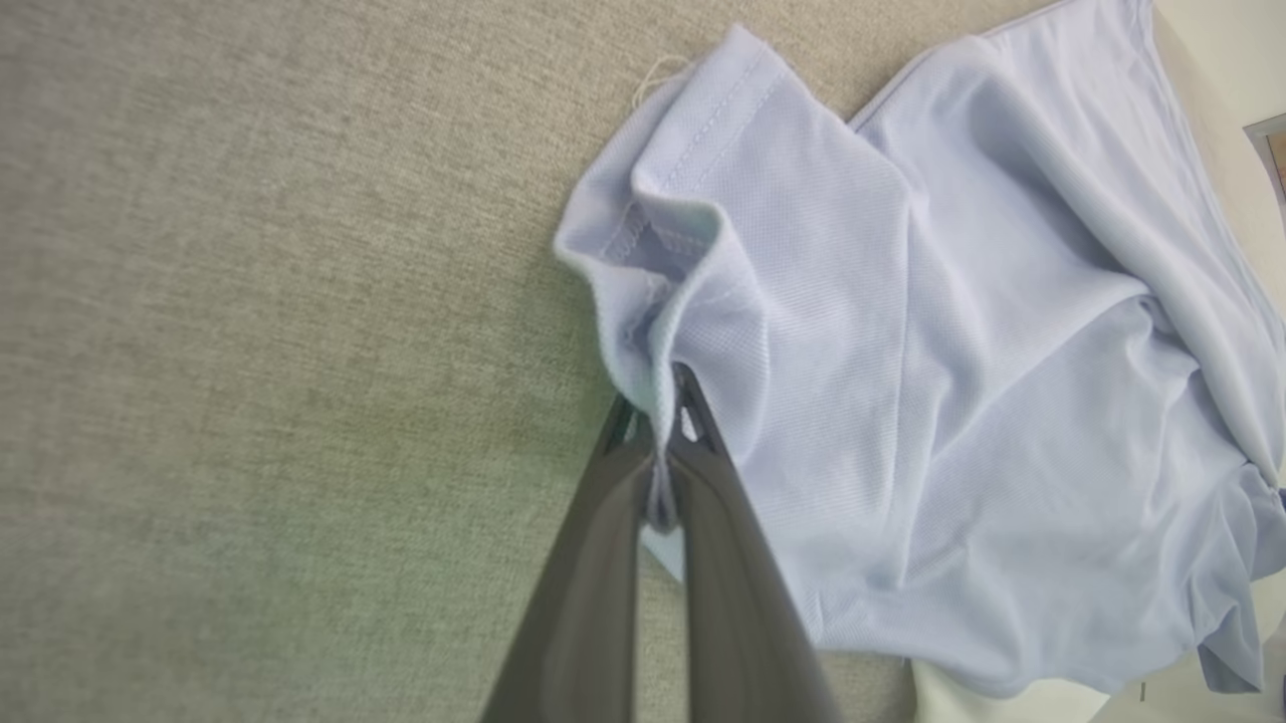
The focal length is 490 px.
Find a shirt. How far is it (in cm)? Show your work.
Location: (954, 350)
Edge pixels: (916, 58), (924, 660)
Span in the image = √((924 − 916)² + (660 − 58)²) = 602 px
Actual span ≈ 20.0 cm
Distance = focal length × actual span / span in the image = 490 × 20.0 / 602 = 16.3 cm
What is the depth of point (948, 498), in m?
0.167
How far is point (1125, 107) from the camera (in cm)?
22.5
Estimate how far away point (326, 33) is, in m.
0.097
